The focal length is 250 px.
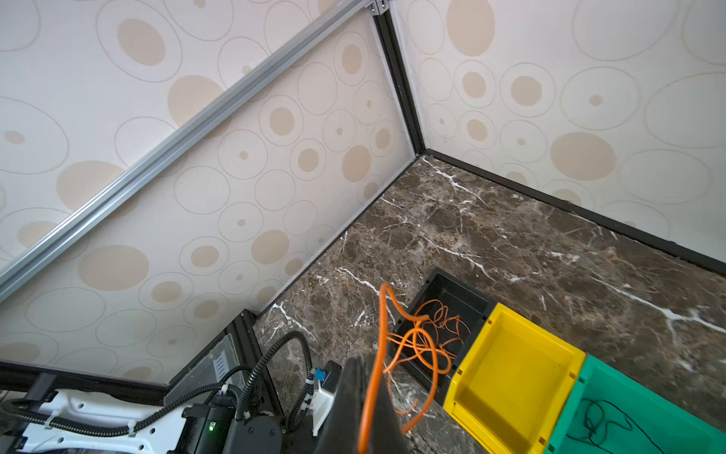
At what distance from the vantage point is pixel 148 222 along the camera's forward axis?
519 millimetres

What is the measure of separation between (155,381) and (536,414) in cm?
88.5

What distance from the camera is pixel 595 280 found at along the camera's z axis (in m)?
0.45

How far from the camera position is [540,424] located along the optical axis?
13.04 inches

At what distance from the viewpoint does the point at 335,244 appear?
750mm

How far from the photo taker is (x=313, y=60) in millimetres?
569

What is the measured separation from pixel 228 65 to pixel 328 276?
1.621ft

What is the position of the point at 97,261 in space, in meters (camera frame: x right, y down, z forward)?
(-0.521, 0.067, 0.496)

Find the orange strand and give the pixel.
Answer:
[371, 389]

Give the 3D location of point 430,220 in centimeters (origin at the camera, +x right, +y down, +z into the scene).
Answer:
(17.6, -1.1, 66.0)

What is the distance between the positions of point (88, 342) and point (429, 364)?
28.54 inches

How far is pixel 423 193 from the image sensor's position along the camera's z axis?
28.46 inches

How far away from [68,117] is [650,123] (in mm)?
889

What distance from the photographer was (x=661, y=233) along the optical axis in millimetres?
458

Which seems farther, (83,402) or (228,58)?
(228,58)

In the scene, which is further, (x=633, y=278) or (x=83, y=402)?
(x=633, y=278)

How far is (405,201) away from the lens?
28.73 inches
